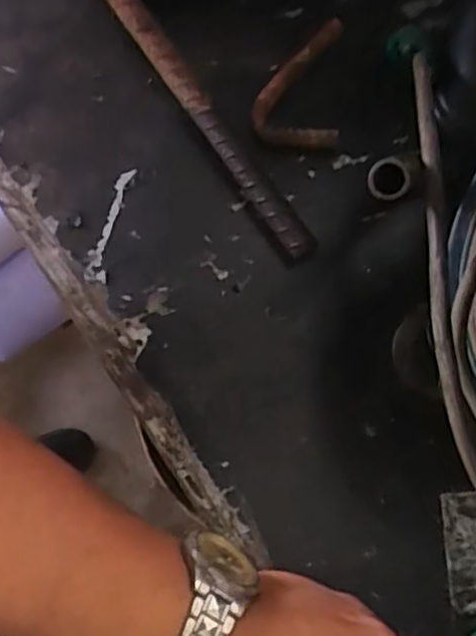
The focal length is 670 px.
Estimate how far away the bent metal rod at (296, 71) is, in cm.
38.6
